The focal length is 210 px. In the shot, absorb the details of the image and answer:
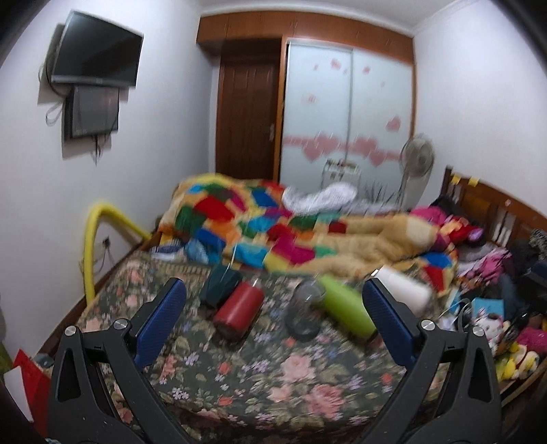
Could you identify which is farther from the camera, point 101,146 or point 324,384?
point 101,146

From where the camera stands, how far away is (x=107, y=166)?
1.022 m

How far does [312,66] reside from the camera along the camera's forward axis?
1801 millimetres

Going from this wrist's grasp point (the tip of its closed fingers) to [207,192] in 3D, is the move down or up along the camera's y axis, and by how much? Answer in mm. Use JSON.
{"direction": "up", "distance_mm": 163}

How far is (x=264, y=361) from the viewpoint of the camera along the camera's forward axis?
0.298m

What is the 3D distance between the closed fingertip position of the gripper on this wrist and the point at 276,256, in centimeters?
57.8

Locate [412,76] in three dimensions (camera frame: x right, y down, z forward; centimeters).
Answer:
(163.2, -169.5, 163.3)

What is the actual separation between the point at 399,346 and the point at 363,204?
991 millimetres

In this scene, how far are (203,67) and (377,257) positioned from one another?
2.825 meters

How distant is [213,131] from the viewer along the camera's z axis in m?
2.743

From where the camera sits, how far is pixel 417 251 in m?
0.715

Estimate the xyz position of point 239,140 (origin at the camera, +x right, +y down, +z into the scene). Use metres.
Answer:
(-0.492, -1.118, 2.770)

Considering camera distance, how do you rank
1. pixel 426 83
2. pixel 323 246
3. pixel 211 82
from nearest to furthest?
pixel 323 246 < pixel 426 83 < pixel 211 82

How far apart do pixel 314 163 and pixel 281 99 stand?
78.4 centimetres

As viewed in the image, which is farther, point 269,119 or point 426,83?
point 269,119

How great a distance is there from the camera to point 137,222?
1.440 meters

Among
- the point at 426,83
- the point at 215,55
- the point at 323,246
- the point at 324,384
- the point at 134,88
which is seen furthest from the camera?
the point at 215,55

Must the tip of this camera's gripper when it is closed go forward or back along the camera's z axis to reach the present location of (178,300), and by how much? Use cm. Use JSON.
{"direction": "back", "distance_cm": 2.9}

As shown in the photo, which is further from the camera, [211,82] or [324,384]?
[211,82]

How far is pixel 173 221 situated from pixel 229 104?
7.755 feet

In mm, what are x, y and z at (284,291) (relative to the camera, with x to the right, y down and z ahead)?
(24, 162, 457)

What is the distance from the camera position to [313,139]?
2126 millimetres

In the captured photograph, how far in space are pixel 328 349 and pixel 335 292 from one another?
0.374 feet

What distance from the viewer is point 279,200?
1192mm

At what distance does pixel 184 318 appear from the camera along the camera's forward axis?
36.8 cm

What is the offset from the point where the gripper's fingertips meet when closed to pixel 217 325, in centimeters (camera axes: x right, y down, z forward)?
(-9.9, 14.8, 19.2)

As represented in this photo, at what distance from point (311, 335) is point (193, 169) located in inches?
97.99
